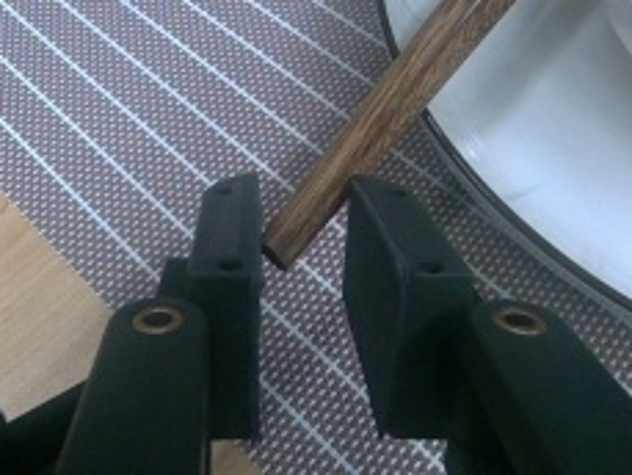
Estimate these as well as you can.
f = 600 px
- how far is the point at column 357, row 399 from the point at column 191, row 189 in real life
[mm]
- It comes to 62 millimeters.
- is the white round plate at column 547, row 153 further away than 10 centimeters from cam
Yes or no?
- Yes.
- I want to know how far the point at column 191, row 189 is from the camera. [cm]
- Close to 14.6 centimeters.
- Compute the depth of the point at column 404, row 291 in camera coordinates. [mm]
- Estimated at 78 millimeters.
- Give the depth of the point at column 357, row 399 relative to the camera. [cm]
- It's about 12.7 centimeters away.
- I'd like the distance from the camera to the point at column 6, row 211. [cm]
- The point at column 6, row 211 sits about 14.1 centimeters away.
